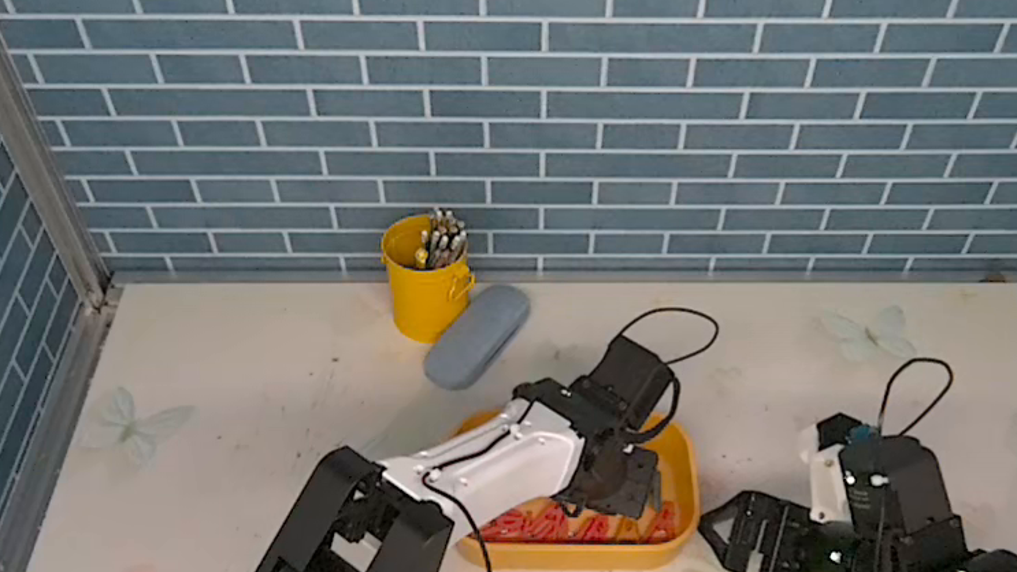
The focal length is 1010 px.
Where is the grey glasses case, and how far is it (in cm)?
(472, 344), 113.8 cm
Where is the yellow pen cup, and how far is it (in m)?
(431, 281), 1.095 m
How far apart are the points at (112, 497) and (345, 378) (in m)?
0.27
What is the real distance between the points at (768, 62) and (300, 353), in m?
0.61
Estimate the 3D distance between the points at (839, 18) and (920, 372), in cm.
47.9
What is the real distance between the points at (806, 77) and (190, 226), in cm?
72.8
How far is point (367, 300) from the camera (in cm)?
121.0
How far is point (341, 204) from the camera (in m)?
1.19
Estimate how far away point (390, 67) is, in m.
1.05
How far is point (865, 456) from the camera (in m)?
0.71
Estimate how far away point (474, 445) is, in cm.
68.1
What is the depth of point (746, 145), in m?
1.11
